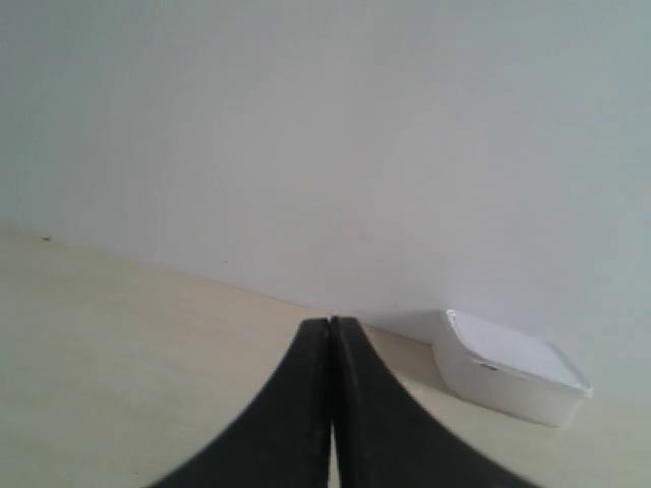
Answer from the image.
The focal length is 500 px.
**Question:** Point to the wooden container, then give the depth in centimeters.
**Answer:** wooden container not visible

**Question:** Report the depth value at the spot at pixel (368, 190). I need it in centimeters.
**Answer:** 66.8 cm

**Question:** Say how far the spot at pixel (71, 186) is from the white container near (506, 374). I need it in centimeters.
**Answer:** 59.0 cm

